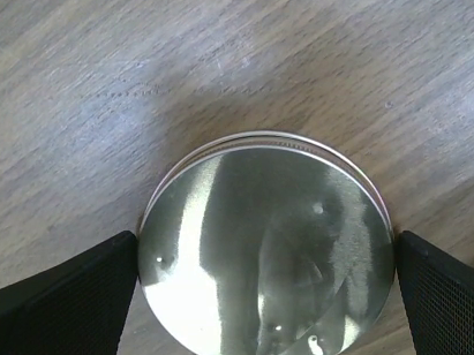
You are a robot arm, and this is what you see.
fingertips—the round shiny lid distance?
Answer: 1.1 cm.
